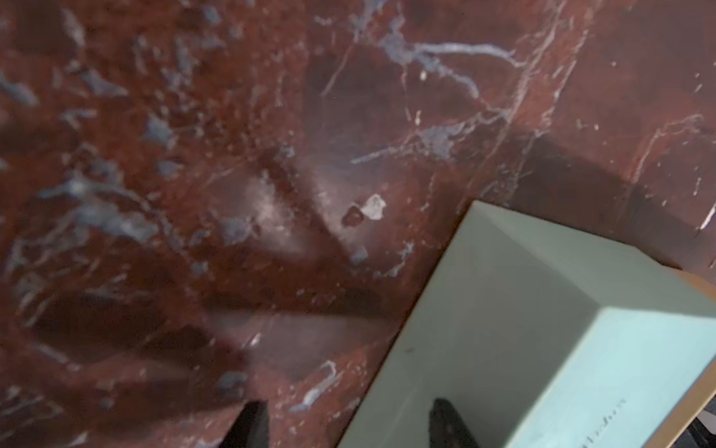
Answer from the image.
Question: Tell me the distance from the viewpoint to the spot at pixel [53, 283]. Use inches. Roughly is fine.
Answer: approximately 3 in

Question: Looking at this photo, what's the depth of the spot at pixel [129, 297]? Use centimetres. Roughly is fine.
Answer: approximately 8 cm

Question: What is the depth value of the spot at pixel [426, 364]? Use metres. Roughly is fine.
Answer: approximately 0.11 m

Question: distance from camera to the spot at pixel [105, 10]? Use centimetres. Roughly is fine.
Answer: approximately 5 cm

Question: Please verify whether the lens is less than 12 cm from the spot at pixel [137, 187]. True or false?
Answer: true

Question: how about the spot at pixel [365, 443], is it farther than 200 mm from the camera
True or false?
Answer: false

